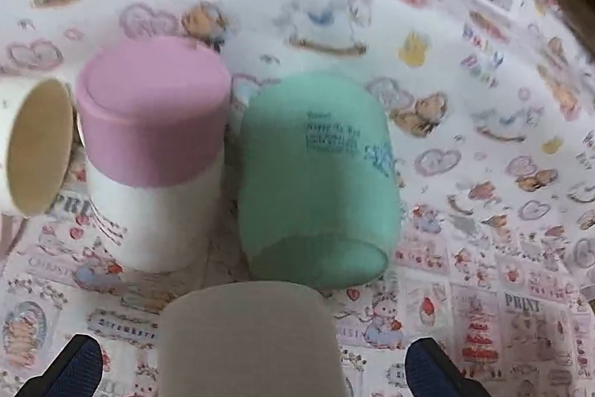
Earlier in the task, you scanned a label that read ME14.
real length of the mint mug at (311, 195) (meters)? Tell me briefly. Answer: I'd put the mint mug at (311, 195) at 0.118 m.
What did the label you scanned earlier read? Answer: The label read ME14.
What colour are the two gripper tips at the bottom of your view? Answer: The gripper tips are black.
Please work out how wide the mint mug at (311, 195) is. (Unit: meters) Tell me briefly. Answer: Close to 0.080 m.
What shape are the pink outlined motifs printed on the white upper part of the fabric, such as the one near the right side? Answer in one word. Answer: Heart
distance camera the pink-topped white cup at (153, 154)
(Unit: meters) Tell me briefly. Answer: Depth: 0.129 m.
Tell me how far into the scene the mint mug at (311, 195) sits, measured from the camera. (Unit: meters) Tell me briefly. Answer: Maybe 0.150 m.
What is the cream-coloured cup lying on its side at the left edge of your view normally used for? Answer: Holding drinks
